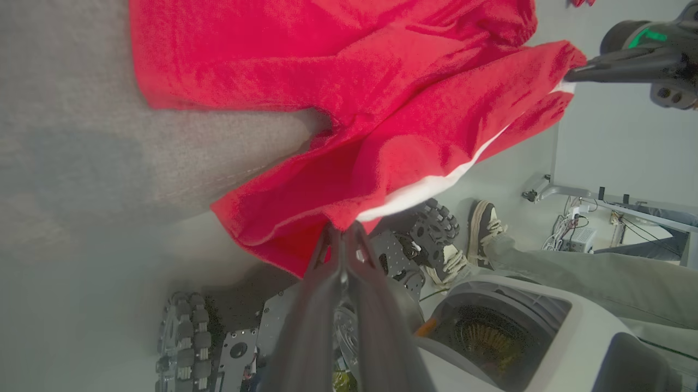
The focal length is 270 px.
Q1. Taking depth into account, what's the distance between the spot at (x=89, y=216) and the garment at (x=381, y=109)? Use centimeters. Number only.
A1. 16.6

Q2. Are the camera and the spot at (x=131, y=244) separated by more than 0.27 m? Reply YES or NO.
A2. NO

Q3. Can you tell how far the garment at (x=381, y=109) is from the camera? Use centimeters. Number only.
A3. 17.5

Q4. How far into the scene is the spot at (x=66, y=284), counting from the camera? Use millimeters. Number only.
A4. 128

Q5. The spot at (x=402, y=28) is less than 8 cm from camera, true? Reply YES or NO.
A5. NO

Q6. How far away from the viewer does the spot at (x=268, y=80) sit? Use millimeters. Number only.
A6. 140

